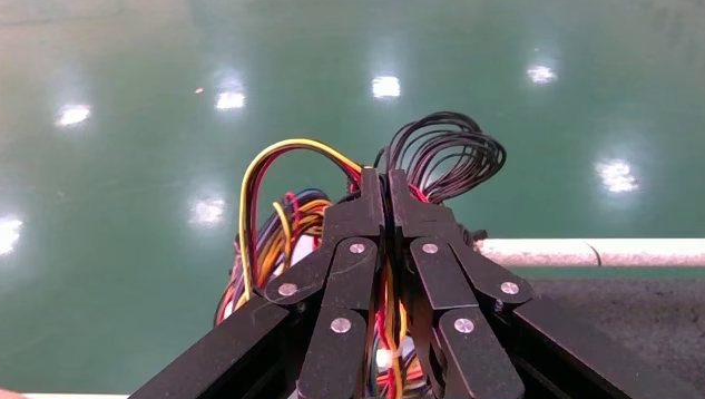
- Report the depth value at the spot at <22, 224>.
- approx. 0.548 m
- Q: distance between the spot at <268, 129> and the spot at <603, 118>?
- approx. 0.417 m
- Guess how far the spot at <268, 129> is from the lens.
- approx. 0.621 m
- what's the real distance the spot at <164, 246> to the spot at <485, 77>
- approx. 0.458 m
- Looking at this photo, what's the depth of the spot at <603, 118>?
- approx. 0.592 m
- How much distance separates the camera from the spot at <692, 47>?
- approx. 0.672 m
